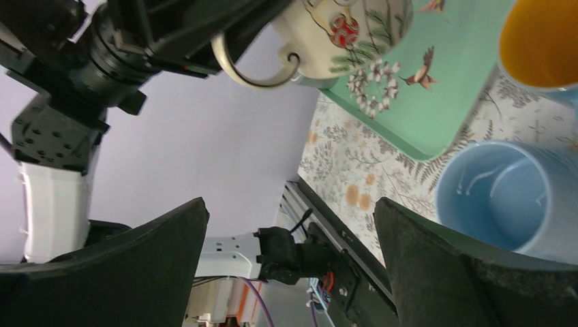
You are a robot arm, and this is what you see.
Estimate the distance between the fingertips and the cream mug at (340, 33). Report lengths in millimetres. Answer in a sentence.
The Euclidean distance from the gripper fingertips to the cream mug at (340, 33) is 113 mm.
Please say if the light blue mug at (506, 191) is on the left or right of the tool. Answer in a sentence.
To reach the light blue mug at (506, 191), the hand has to go right.
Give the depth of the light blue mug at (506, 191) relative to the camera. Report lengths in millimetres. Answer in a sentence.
The camera is separated from the light blue mug at (506, 191) by 285 mm.
